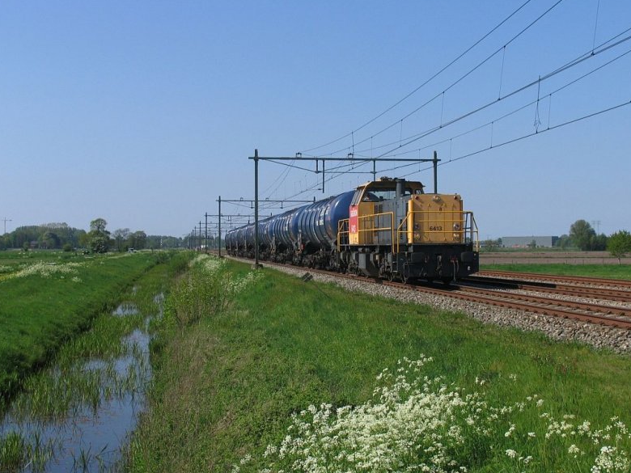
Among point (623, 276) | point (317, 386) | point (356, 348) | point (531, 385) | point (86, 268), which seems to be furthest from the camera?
point (86, 268)

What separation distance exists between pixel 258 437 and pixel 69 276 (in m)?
33.4

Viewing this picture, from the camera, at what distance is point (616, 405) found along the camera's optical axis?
6.38 m

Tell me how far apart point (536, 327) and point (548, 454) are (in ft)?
27.1

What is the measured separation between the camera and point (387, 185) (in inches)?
1021

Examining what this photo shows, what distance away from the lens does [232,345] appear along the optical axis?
14443 mm

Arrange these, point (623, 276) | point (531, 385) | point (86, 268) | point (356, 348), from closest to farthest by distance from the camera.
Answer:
point (531, 385) < point (356, 348) < point (623, 276) < point (86, 268)

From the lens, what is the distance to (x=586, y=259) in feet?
240

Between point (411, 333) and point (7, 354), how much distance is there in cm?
1041

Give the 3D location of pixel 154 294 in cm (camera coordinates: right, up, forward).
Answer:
(-978, -355, 3888)

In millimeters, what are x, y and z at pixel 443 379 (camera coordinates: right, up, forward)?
(1662, -1857, 8258)

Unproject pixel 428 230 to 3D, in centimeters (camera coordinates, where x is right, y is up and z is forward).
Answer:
(391, 20, 2209)

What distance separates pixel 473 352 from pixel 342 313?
5696 millimetres

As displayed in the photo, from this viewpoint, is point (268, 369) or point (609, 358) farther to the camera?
point (268, 369)

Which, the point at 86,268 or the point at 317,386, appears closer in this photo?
the point at 317,386

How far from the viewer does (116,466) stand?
9.52 meters

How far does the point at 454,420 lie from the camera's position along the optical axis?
637cm

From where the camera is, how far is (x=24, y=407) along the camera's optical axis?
42.0 ft

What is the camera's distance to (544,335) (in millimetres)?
11928

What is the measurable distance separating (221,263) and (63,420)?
37.0 meters

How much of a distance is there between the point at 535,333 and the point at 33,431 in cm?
943

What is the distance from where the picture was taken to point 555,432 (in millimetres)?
5499
